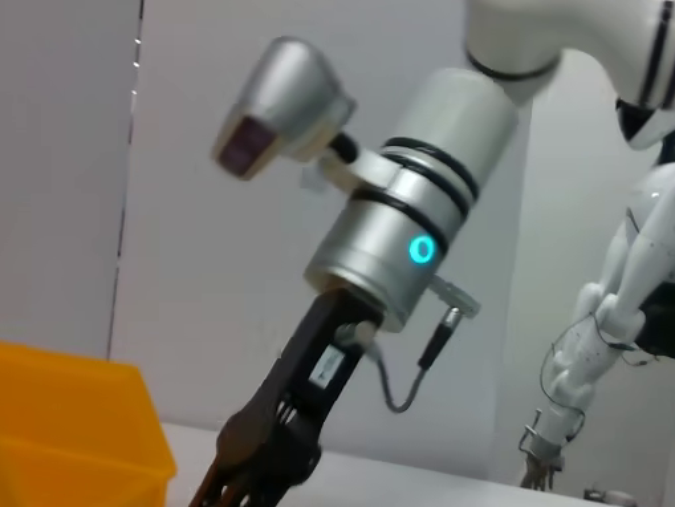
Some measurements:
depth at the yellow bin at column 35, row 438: 0.53 meters
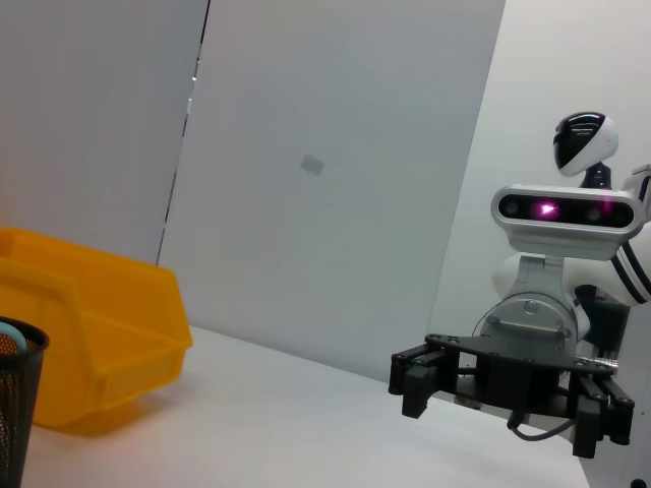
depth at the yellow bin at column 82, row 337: 0.45 meters
